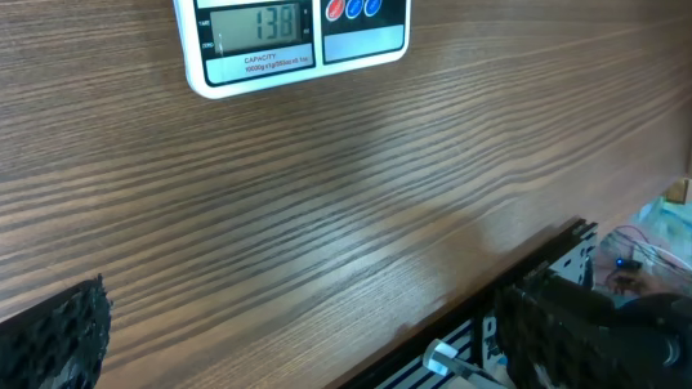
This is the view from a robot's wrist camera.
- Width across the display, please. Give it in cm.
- Just about 1.9 cm.
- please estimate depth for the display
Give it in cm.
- Somewhere near 21.2 cm.
